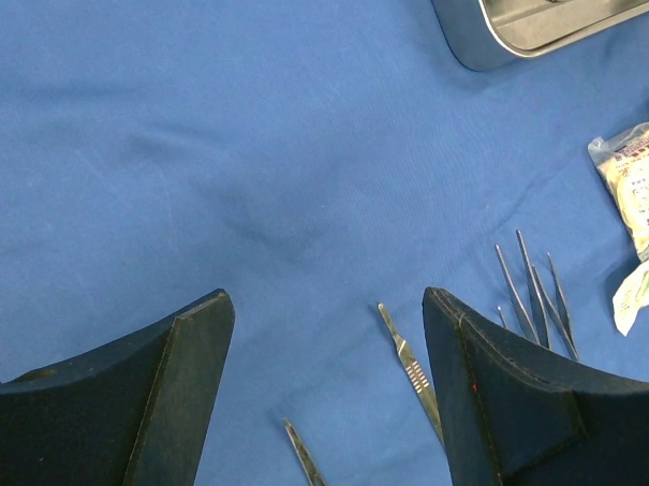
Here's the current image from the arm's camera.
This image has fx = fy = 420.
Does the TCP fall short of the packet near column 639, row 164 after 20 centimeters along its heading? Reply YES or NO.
NO.

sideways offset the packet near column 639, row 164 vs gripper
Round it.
Right by 22 centimeters.

